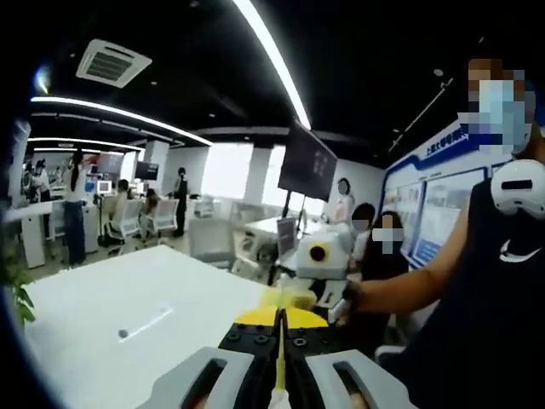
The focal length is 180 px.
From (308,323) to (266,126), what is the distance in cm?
418.9

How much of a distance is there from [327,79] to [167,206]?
292.0 centimetres

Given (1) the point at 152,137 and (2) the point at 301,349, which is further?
(1) the point at 152,137

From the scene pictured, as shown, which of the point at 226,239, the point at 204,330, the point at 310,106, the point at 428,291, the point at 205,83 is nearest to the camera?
the point at 428,291

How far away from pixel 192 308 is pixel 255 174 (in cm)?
438.5

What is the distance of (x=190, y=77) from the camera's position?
1.794m

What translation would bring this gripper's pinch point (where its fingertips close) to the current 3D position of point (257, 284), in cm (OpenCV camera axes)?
(-12.4, 29.0, 77.8)

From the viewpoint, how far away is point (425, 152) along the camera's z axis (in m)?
1.727

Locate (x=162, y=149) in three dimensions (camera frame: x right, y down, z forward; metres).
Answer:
(-3.872, -2.266, 4.582)

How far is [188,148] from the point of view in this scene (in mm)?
5037

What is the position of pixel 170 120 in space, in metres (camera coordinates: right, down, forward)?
(-2.761, -2.460, 3.356)

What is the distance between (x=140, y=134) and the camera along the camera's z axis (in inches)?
144.14

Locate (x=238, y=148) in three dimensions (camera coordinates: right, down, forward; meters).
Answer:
(-1.215, -2.008, 4.750)

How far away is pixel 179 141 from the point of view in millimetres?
4677

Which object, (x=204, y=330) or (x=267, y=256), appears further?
(x=267, y=256)

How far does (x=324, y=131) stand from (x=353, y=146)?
71.0cm

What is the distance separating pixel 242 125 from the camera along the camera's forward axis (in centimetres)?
377.0

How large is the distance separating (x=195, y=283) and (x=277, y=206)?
148.87 inches

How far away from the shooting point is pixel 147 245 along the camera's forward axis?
7.375ft

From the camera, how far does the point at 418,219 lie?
1761 mm

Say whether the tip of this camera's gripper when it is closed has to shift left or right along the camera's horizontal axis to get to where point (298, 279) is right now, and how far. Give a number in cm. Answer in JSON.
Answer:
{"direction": "right", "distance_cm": 2.7}

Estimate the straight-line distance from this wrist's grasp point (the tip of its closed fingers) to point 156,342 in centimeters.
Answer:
54.7

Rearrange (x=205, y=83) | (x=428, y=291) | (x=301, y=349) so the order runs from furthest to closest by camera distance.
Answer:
(x=205, y=83) → (x=428, y=291) → (x=301, y=349)

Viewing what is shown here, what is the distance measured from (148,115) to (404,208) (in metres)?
5.447

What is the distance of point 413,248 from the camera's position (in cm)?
173.7

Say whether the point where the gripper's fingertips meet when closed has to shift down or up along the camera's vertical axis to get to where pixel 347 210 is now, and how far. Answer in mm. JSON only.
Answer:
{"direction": "up", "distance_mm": 165}

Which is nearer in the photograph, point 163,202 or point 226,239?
point 226,239
